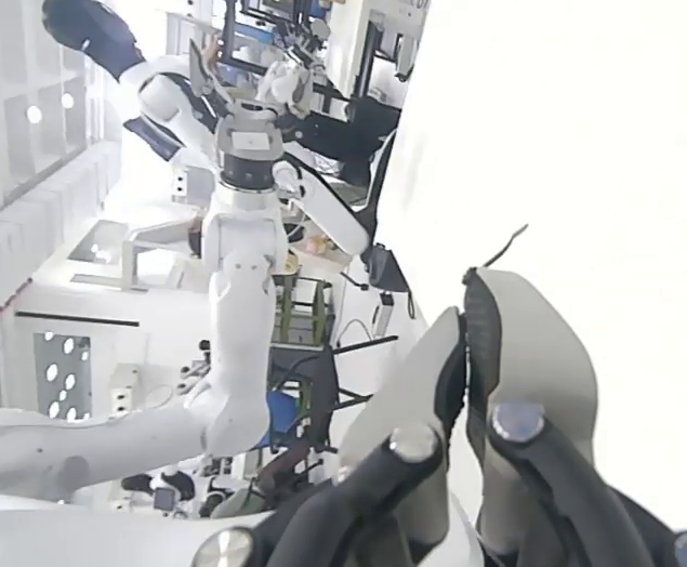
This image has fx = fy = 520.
| pixel (76, 157) camera depth | 6.612 meters |
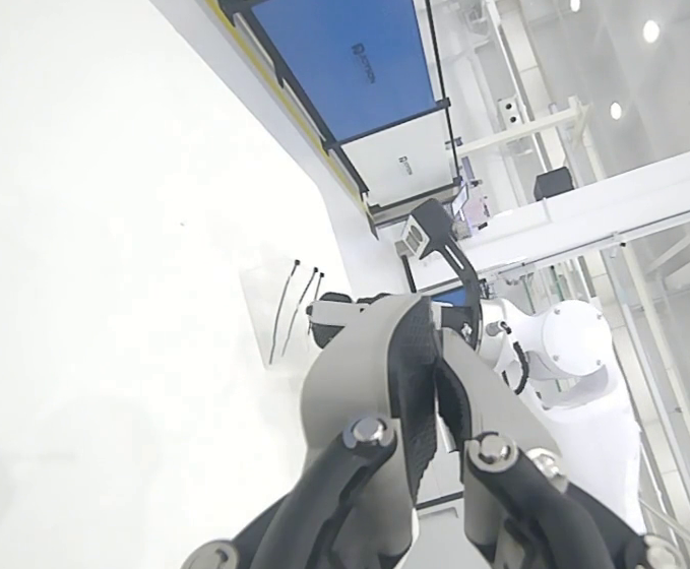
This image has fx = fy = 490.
| pixel (22, 454) camera depth | 0.201 meters |
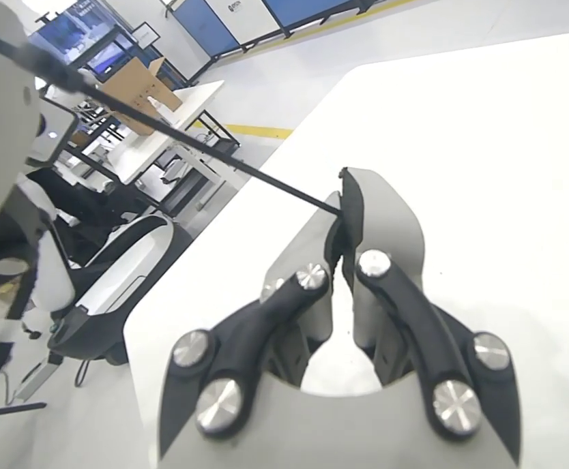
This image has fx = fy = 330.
| pixel (460, 124) camera depth | 0.292 meters |
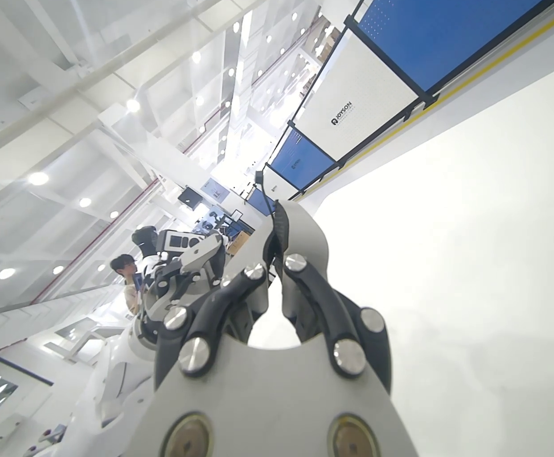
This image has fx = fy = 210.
| pixel (87, 45) camera depth | 4.515 meters |
